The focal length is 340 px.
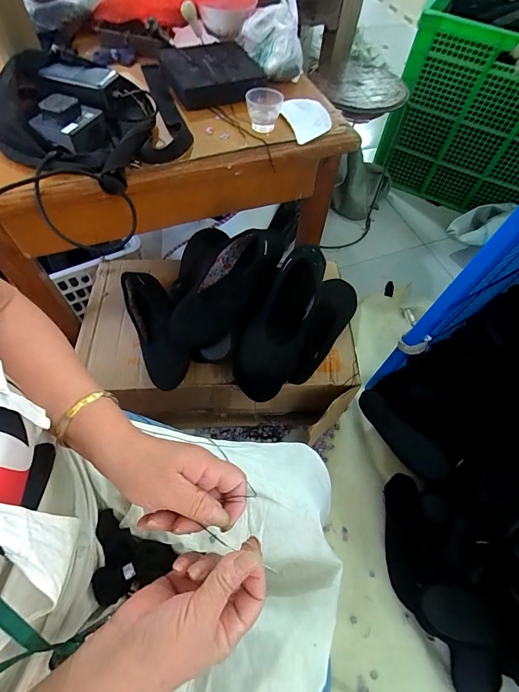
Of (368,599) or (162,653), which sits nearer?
(162,653)

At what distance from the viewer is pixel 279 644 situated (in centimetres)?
34.4

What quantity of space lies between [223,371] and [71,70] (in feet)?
1.716

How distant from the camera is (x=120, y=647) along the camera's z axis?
0.757ft

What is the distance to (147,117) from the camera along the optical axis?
500mm

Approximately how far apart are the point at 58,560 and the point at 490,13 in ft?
6.060

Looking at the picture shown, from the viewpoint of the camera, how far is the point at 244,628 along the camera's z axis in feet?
0.858

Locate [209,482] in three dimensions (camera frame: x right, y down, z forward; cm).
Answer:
(-4.3, 11.8, 29.3)

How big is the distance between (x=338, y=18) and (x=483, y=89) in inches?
19.83

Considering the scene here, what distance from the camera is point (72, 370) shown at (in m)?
0.315

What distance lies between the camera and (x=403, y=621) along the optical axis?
70.4 centimetres

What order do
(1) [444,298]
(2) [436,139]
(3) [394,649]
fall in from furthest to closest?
(2) [436,139] > (3) [394,649] > (1) [444,298]

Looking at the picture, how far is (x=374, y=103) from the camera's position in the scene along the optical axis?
91.0cm

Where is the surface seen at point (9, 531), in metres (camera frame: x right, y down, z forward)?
(-0.148, 0.110, 0.202)

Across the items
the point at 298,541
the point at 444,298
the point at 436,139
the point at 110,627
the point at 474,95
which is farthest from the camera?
the point at 436,139

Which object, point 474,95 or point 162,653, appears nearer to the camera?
point 162,653

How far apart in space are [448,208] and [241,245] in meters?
1.156

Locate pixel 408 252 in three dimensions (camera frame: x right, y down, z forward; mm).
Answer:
(524, -329, 1198)

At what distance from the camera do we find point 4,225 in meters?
0.486

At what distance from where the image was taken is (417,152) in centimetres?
125.1

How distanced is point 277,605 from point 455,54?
142.2 centimetres

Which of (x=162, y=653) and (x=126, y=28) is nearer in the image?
(x=162, y=653)

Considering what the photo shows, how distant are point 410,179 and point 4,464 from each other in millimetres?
1524
